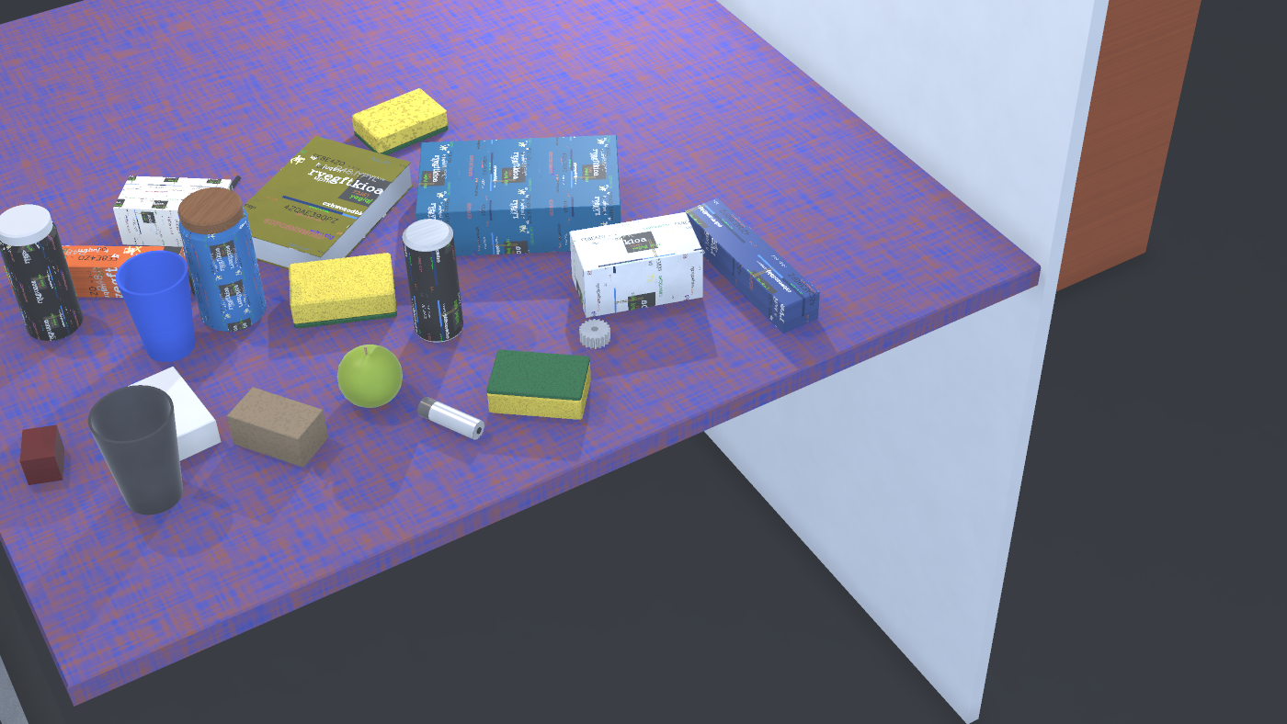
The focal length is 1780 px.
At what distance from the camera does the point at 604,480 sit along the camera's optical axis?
294.2 cm

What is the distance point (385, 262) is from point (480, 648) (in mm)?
897

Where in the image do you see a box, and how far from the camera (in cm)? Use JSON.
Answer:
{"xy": [754, 266], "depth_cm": 195.2}

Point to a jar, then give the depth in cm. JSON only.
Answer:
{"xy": [39, 273], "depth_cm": 187.1}

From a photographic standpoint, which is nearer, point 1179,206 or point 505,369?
point 505,369

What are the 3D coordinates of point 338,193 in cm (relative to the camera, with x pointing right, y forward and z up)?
(-35.5, 207.2, 19.6)

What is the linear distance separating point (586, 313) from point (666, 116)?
0.397 meters

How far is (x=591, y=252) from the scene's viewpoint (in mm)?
1931

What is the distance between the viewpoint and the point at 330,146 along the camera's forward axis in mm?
2141

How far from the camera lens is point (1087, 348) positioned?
10.378ft

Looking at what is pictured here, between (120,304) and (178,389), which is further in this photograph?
(120,304)

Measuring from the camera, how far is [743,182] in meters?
2.132

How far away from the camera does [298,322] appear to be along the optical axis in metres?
1.941

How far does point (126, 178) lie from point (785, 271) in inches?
32.29

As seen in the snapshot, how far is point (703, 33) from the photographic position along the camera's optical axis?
7.807 feet

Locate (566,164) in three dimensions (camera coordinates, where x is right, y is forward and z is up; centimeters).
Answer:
(-8.9, 205.7, 22.9)

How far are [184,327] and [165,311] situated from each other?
3.9 cm

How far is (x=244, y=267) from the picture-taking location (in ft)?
6.223

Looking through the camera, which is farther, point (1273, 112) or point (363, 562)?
point (1273, 112)
